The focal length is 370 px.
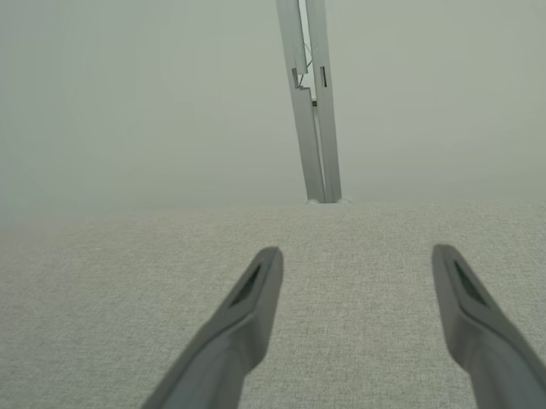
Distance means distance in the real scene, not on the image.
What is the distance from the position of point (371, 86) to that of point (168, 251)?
1.515 ft

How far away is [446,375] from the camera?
0.209 m

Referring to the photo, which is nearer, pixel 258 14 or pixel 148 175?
pixel 258 14

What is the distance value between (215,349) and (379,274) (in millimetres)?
256

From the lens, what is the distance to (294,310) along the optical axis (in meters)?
0.287

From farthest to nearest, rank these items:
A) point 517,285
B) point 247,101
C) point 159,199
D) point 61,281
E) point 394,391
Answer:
1. point 159,199
2. point 247,101
3. point 61,281
4. point 517,285
5. point 394,391

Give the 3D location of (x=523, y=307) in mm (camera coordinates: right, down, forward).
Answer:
(184, 76, 243)

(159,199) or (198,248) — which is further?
(159,199)

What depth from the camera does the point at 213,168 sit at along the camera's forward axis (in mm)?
830

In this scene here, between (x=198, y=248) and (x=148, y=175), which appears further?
(x=148, y=175)

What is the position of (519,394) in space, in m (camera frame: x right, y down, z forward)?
(0.043, 0.033, 0.057)

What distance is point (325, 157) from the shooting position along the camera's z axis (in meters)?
0.752

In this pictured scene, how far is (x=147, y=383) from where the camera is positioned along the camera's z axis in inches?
10.11

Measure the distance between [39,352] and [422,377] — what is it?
0.283m

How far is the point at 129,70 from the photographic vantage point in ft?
2.586

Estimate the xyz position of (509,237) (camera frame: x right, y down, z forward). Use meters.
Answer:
(0.228, 0.031, 0.327)

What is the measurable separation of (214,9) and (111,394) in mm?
636

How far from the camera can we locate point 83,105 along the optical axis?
33.49 inches

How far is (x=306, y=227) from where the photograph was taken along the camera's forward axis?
41.1 centimetres

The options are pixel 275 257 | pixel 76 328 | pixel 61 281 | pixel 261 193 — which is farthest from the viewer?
pixel 261 193

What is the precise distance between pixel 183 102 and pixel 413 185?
483 mm

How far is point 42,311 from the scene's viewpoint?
356mm

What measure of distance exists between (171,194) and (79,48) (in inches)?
12.79
